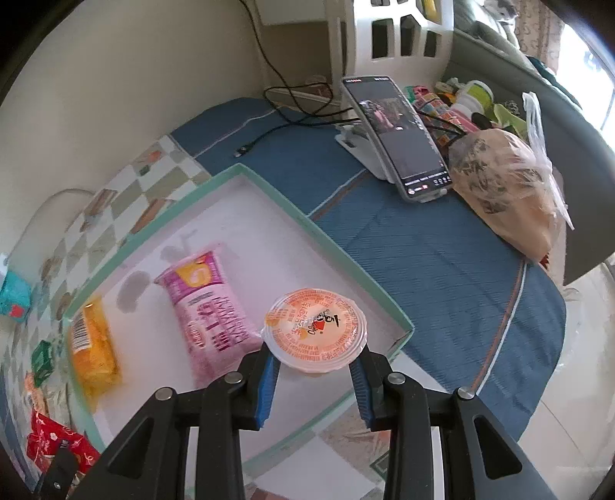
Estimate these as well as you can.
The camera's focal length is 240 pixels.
camera distance point x=144, y=266 minus point x=253, y=411: 15 centimeters
camera distance point x=257, y=175 minus point x=220, y=362: 8 centimeters
camera distance point x=384, y=156 minus point x=374, y=411: 14 centimeters
depth to point x=314, y=326: 10 centimeters
d(point x=144, y=266, point x=257, y=175): 16 centimeters
